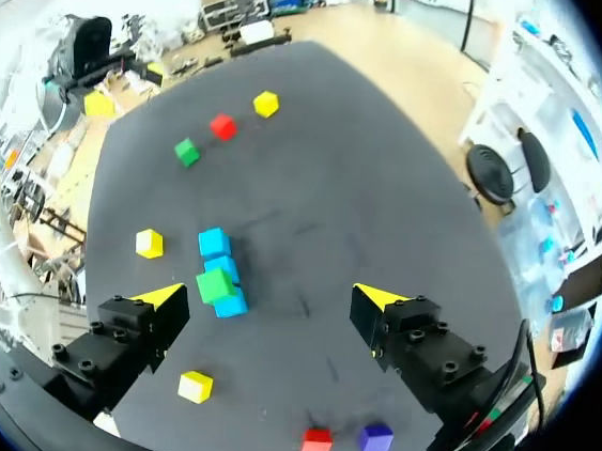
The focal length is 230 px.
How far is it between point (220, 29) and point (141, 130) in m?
3.537

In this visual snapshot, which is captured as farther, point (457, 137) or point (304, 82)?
point (457, 137)

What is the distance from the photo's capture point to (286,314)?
0.820 feet

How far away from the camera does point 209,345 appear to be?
23.7cm

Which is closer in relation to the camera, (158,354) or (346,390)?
(158,354)

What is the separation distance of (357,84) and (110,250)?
22.77 inches

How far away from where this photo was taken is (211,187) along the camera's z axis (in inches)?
12.76

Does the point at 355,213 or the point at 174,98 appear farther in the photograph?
the point at 174,98

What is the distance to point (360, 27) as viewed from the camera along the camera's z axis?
2021mm

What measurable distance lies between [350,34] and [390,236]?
2.841 m

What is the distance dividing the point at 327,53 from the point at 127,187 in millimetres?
566

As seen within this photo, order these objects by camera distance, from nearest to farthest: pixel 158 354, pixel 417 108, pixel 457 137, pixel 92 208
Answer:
pixel 158 354 → pixel 92 208 → pixel 457 137 → pixel 417 108

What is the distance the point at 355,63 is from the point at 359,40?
664 millimetres

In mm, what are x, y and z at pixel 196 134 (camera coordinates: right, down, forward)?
(-199, -175, 375)

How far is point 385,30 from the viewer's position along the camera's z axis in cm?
196.9

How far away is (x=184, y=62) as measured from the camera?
2089mm

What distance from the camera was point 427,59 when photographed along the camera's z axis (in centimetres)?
167.2

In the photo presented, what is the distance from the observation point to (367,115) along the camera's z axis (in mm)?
355

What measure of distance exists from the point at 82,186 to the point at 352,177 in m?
2.443

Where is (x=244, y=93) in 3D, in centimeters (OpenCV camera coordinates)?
(-11.5, -28.0, 41.0)

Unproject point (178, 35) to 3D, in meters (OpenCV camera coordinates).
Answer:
(-1.918, -3.090, 2.275)

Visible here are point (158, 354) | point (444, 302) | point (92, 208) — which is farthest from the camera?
point (92, 208)

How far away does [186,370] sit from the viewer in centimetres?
22.3
